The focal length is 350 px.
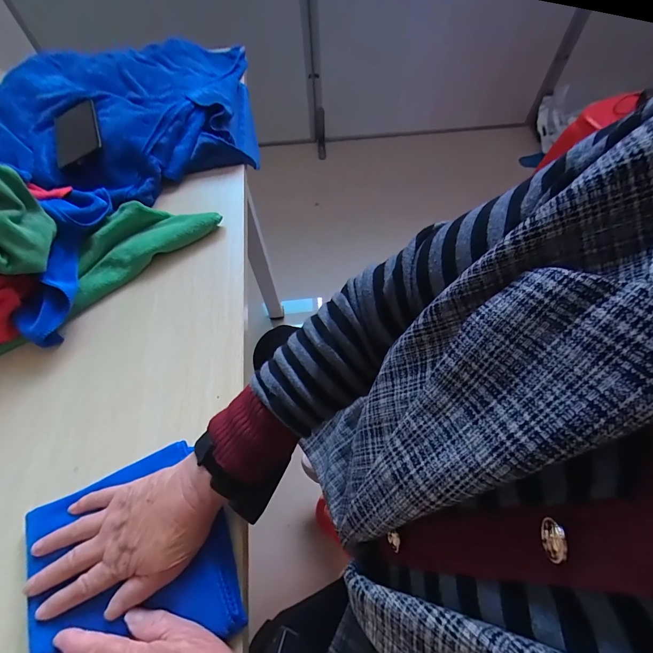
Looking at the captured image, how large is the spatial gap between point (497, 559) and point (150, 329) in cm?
44.9

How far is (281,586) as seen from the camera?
96.8 centimetres

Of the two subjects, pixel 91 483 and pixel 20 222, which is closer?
pixel 91 483

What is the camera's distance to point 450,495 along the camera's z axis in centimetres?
17.2

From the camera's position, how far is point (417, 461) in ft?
0.612

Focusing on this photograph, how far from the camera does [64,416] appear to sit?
420 mm

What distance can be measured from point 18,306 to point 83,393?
0.141 meters

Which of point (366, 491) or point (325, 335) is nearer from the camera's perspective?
point (366, 491)

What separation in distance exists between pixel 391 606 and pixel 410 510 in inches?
1.97

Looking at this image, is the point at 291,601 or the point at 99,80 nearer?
the point at 99,80

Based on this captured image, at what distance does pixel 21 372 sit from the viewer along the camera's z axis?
1.484 ft

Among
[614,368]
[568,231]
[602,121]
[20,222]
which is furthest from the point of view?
[602,121]

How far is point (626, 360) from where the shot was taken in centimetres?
12.6

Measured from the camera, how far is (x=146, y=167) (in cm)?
58.0

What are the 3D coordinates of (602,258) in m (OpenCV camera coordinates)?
(0.124, -0.031, 0.159)

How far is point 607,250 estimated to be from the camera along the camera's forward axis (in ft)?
0.517

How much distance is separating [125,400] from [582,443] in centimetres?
44.4

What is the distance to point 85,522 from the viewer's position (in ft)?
1.058

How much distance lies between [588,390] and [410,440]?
0.089m

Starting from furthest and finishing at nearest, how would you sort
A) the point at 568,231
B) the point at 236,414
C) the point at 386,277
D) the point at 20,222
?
the point at 20,222 > the point at 236,414 > the point at 386,277 > the point at 568,231

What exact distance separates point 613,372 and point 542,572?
9.0 centimetres

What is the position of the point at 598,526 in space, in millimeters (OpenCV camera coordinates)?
(105, 77, 136)

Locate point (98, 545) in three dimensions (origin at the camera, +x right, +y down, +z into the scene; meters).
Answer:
(-0.198, 0.191, 0.307)
